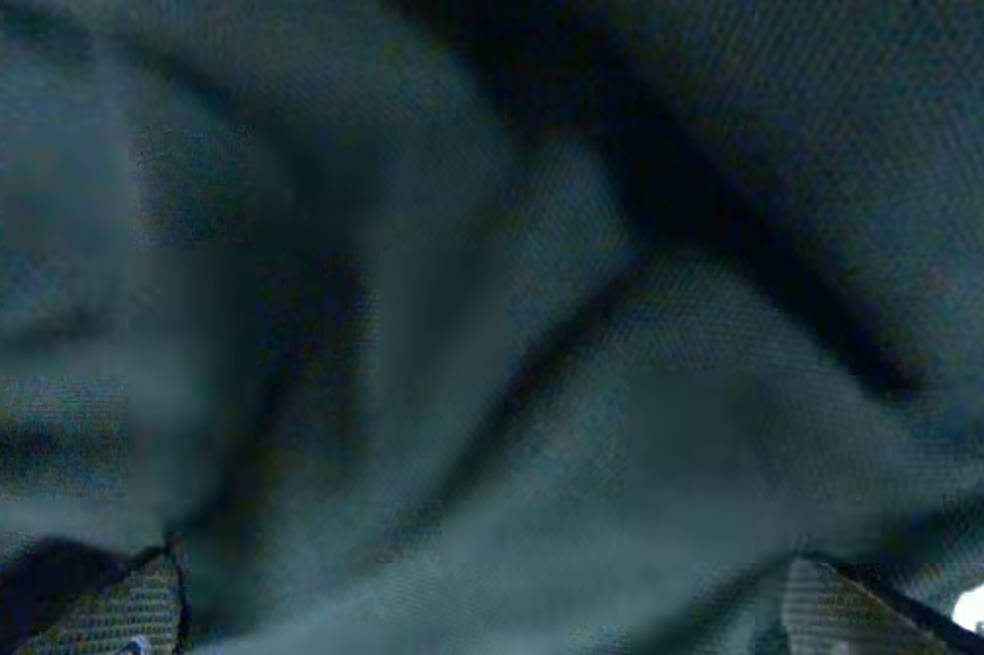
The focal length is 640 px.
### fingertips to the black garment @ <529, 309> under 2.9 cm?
No

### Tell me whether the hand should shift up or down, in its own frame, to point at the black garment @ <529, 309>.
Up

